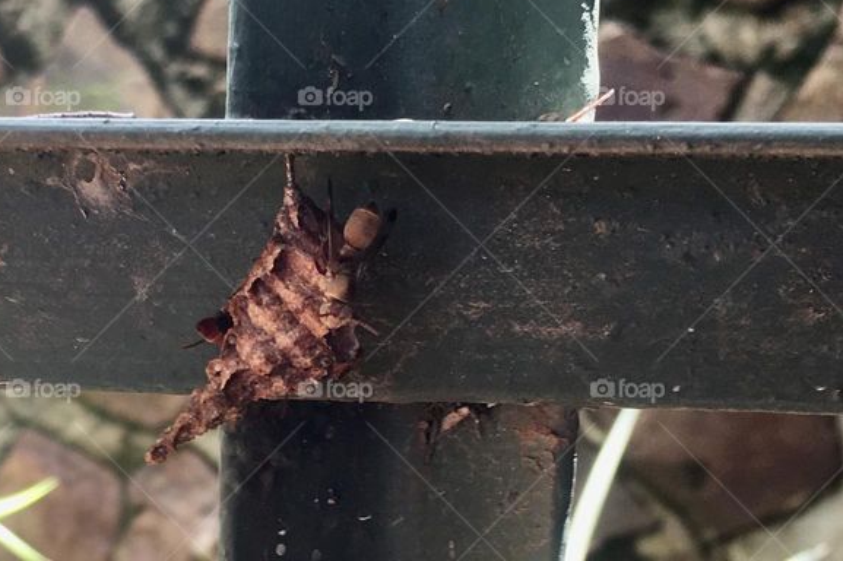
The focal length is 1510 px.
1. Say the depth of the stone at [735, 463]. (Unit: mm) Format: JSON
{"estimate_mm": 766}
